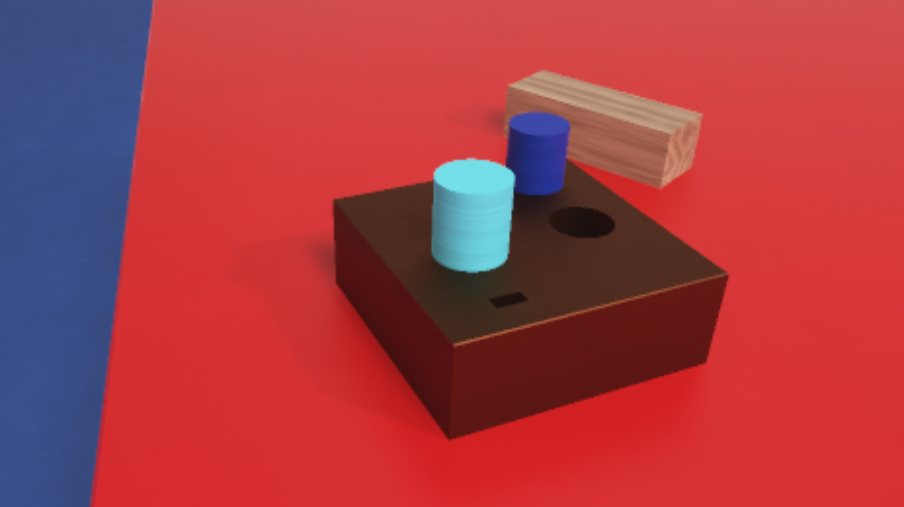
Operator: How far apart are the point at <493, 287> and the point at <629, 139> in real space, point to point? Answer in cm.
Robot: 19.7
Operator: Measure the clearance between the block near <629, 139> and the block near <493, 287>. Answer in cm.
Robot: 7.9
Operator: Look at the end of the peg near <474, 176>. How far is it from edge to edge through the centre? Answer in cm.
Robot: 2.8
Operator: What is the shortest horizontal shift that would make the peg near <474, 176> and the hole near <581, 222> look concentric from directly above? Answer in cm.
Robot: 5.1
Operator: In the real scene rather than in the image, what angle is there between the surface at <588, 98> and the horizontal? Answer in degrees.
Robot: 1
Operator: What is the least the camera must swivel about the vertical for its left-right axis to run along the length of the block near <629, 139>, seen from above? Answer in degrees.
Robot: 39
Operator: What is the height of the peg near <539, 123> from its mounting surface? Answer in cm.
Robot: 2.6
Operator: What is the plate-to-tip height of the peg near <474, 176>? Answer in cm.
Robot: 3.0
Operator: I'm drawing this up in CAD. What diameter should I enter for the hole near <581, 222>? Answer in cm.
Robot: 2.6
